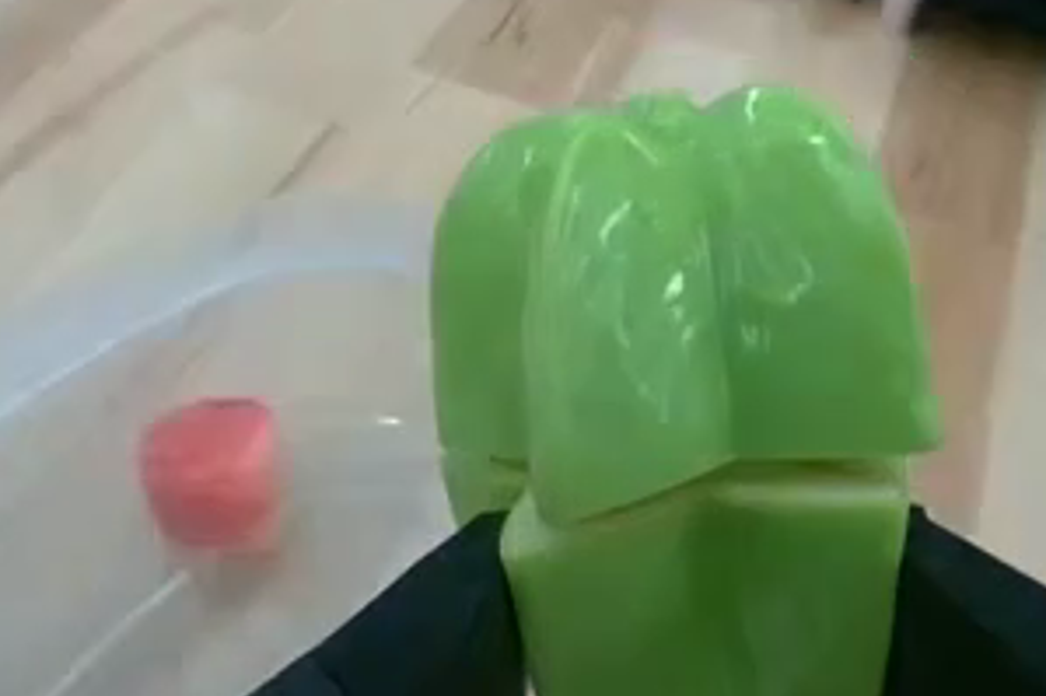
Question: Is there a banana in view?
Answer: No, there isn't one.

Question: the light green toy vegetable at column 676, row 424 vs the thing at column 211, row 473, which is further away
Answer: The thing at column 211, row 473.

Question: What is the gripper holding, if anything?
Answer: It is holding a shiny green toy that looks like a bell pepper.

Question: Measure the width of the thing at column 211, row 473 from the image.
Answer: 25 mm.

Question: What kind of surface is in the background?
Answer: It is a light brown wooden surface with visible planks or strips.

